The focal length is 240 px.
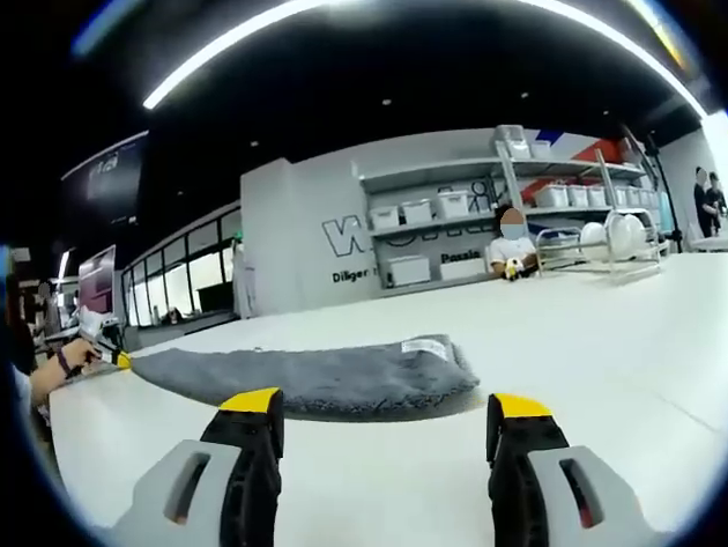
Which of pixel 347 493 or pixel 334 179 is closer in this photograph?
pixel 347 493

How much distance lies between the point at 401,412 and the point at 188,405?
25.4 centimetres

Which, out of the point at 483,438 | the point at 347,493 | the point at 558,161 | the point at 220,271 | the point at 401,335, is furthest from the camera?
the point at 220,271

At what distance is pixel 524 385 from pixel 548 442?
12.8 centimetres

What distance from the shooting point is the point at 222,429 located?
0.222ft

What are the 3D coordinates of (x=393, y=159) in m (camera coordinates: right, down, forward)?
(0.349, -1.436, 2.809)

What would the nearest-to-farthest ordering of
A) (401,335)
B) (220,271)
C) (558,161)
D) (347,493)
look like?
(347,493)
(401,335)
(558,161)
(220,271)

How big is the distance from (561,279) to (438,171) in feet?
6.470

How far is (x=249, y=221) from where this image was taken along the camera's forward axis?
9.564 ft

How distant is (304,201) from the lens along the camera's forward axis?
116.19 inches

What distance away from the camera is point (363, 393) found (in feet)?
0.631

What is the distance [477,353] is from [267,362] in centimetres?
28.3

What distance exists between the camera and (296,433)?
16.1 centimetres

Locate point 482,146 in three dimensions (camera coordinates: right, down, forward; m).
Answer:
(1.505, -1.686, 2.606)

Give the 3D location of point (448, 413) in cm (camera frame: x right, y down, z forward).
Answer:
(6.3, 10.6, 15.5)

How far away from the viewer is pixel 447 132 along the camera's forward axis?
2693 millimetres

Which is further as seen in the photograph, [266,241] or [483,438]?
[266,241]

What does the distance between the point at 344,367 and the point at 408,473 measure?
164 mm

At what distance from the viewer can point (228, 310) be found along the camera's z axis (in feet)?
9.187

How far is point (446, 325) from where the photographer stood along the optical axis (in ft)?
1.401

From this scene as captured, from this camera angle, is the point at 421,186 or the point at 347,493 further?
the point at 421,186

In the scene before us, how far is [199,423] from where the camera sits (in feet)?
0.555

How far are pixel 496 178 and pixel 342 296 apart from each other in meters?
2.382
